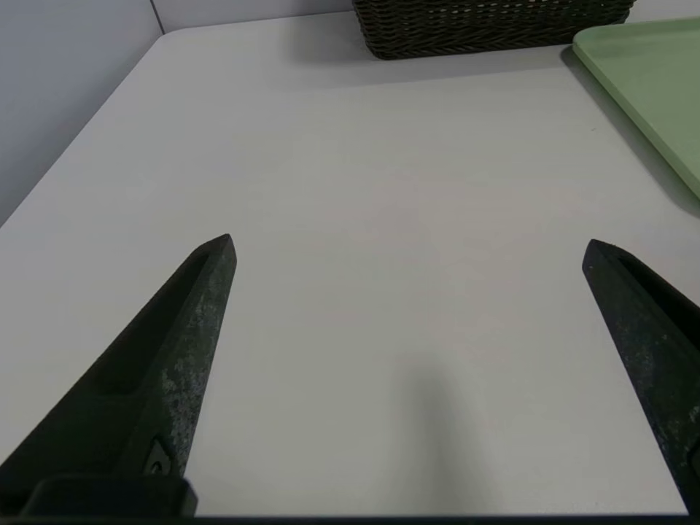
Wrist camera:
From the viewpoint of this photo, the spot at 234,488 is 17 centimetres away.
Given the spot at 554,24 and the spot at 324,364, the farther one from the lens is the spot at 554,24.
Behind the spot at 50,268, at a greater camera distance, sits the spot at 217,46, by 25 centimetres.
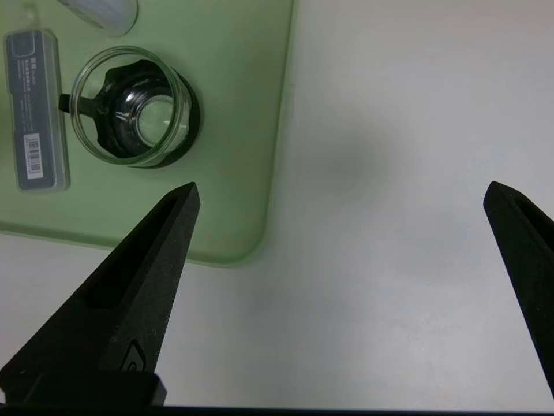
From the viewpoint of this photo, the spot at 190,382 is 29 centimetres away.
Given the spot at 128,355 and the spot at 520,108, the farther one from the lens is the spot at 520,108.
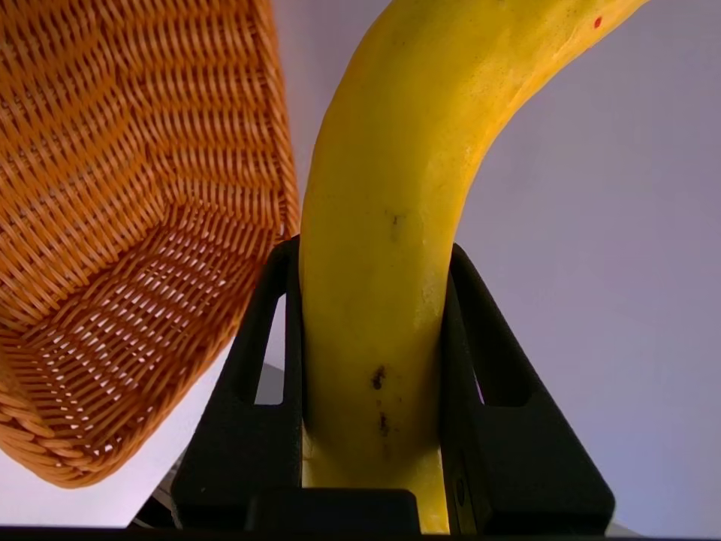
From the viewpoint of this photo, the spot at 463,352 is 9 centimetres away.
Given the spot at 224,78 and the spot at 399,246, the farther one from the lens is the spot at 224,78.
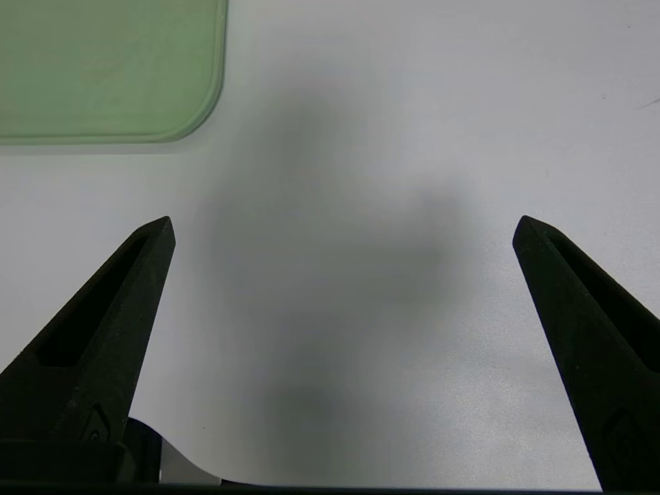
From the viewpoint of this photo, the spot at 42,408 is 6 centimetres away.
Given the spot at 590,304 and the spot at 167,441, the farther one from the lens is the spot at 167,441.
